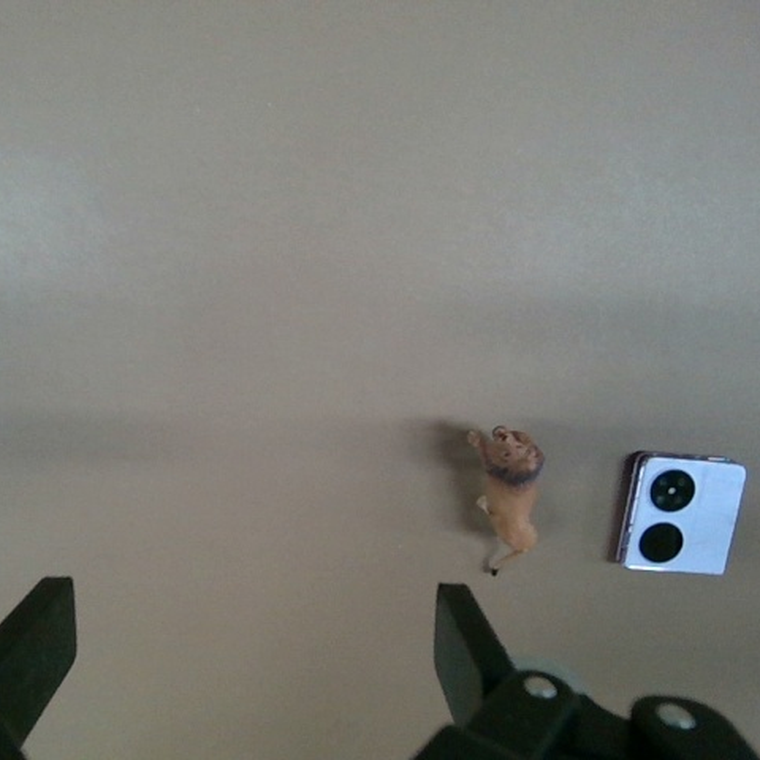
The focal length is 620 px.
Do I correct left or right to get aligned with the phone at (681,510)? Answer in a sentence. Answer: Relative to the gripper, the phone at (681,510) is on the right.
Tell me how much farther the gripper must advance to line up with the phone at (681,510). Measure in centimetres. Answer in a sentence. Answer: The along-axis distance from the fingertips to the phone at (681,510) works out to 26.4 cm.
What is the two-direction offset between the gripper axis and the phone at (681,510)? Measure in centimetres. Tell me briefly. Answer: It's 28.4 cm right and 4.9 cm down.
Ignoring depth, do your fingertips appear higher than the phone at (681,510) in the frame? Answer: No.
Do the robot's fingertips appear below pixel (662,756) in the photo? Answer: No.
